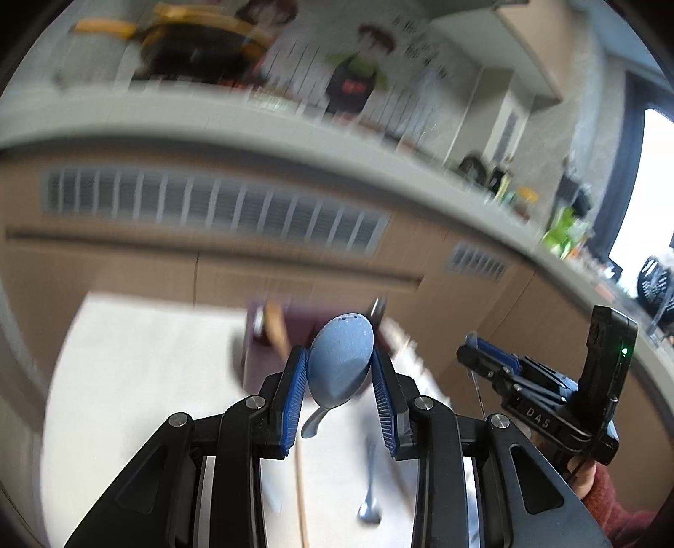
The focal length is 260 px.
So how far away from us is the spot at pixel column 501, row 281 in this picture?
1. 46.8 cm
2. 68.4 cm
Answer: 2
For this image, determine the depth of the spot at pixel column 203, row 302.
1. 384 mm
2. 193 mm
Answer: 1
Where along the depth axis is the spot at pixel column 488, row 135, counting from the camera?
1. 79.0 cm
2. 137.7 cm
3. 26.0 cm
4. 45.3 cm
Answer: 1
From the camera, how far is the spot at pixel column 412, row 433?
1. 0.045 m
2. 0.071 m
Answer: 2
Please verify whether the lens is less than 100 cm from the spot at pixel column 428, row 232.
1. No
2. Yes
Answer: 2
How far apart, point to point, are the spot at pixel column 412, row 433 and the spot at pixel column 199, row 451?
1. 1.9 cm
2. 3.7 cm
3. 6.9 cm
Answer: 3
